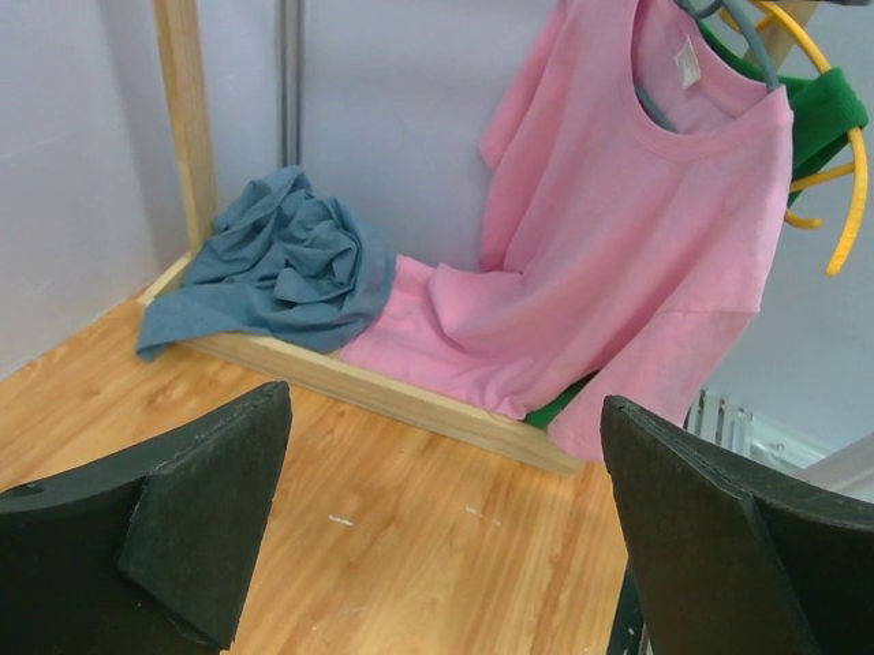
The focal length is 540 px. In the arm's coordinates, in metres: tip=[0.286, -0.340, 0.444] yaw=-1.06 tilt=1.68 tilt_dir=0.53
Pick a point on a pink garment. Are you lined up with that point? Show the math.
Pink garment: at (630, 231)
Going straight down, the gripper lands: below the picture
Error right in the picture ≈ 0.176 m
Error up in the picture ≈ 0.299 m
Picture right, in the arm's axes = (cos(yaw), sin(yaw)) = (cos(-1.06), sin(-1.06)) = (0.489, -0.872)
Picture up, in the arm's axes = (-sin(yaw), cos(yaw)) = (0.872, 0.489)
Move = error right * picture right + error up * picture up = 0.176 * (0.489, -0.872) + 0.299 * (0.872, 0.489) = (0.347, -0.007) m
Target = tip + move = (0.286, -0.340) + (0.347, -0.007) = (0.633, -0.347) m
Length of the move = sqrt(0.347^2 + (-0.007)^2) = 0.347 m
Lined up (within 0.02 m)? 0.347 >= 0.02, so no
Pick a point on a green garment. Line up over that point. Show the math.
Green garment: at (826, 108)
Going straight down, the gripper lands: below the picture
Error right in the picture ≈ 0.242 m
Error up in the picture ≈ 0.256 m
Picture right, in the arm's axes = (cos(yaw), sin(yaw)) = (cos(-1.06), sin(-1.06)) = (0.489, -0.872)
Picture up, in the arm's axes = (-sin(yaw), cos(yaw)) = (0.872, 0.489)
Move = error right * picture right + error up * picture up = 0.242 * (0.489, -0.872) + 0.256 * (0.872, 0.489) = (0.342, -0.086) m
Target = tip + move = (0.286, -0.340) + (0.342, -0.086) = (0.628, -0.426) m
Length of the move = sqrt(0.342^2 + (-0.086)^2) = 0.353 m
Lined up already (within 0.02 m)? 0.353 >= 0.02, so no
